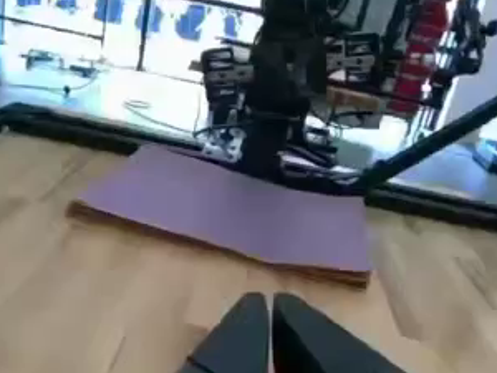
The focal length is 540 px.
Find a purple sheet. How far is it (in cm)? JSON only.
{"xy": [295, 229], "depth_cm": 59.9}
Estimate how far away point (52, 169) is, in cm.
64.6
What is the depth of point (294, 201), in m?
0.684
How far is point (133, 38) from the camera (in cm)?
401.8
